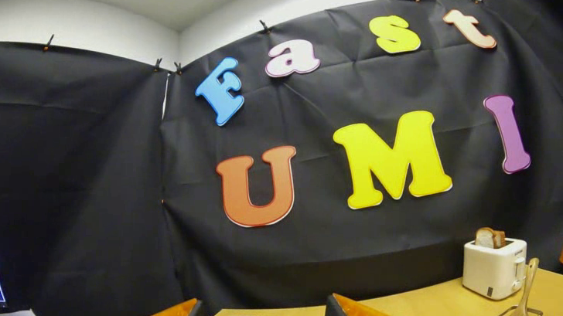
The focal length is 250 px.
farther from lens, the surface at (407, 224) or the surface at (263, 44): the surface at (263, 44)
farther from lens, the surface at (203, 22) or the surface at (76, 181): the surface at (203, 22)
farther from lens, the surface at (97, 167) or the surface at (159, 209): the surface at (159, 209)
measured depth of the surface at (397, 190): 67.5 cm
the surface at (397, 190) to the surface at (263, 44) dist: 89.8 cm
